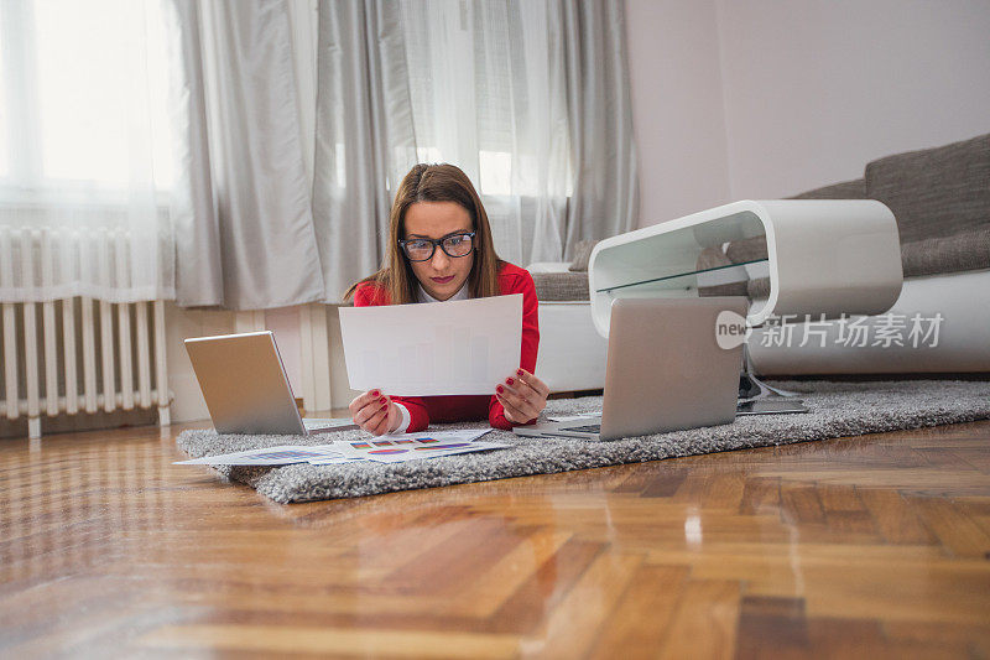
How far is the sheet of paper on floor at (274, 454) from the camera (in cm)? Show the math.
Endpoints: (175, 463), (343, 451)
Actual size ≈ 27.2 cm
Size in pixels = √((343 - 175)² + (463 - 451)²) = 168 px
Focal length ≈ 750 px
Distance = focal length · actual size / size in pixels = 750 · 27.2 / 168 = 121.4 cm
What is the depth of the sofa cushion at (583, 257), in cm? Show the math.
Endpoints: (588, 239), (576, 272)
Actual size ≈ 14.5 cm
Size in pixels = √((588 - 576)² + (272 - 239)²) = 35 px
Distance = focal length · actual size / size in pixels = 750 · 14.5 / 35 = 310.7 cm
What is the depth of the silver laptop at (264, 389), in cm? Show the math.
Endpoints: (184, 341), (354, 426)
Actual size ≈ 41.2 cm
Size in pixels = √((354 - 184)² + (426 - 341)²) = 190 px
Distance = focal length · actual size / size in pixels = 750 · 41.2 / 190 = 162.6 cm
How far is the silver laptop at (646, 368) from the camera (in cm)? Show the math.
Endpoints: (516, 428), (728, 424)
Actual size ≈ 35.5 cm
Size in pixels = √((728 - 516)² + (428 - 424)²) = 212 px
Distance = focal length · actual size / size in pixels = 750 · 35.5 / 212 = 125.6 cm
